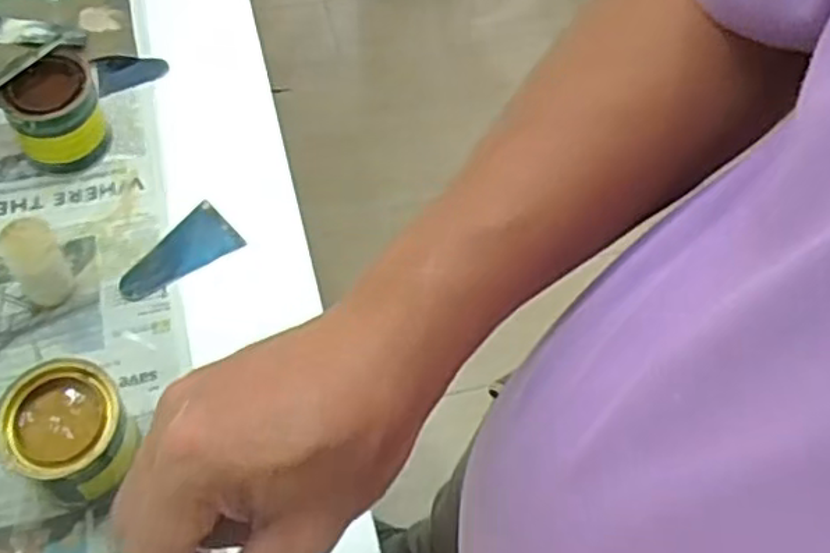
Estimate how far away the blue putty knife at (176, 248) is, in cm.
61.8
